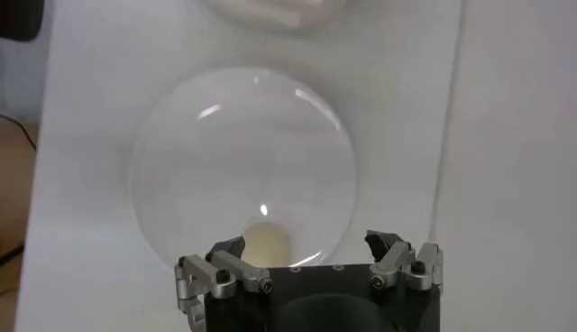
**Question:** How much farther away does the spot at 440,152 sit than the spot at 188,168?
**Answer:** 11.3 cm.

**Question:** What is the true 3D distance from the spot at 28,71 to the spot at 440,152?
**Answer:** 100.8 cm.

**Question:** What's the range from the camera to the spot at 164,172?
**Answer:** 41.4 cm.

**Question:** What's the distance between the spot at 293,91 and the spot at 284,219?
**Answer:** 19.8 cm.

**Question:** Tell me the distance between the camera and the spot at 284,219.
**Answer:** 46.5 cm.

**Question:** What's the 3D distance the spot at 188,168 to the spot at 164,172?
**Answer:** 3.3 cm.

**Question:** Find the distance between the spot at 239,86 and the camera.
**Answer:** 43.4 cm.

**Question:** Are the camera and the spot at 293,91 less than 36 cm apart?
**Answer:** No.

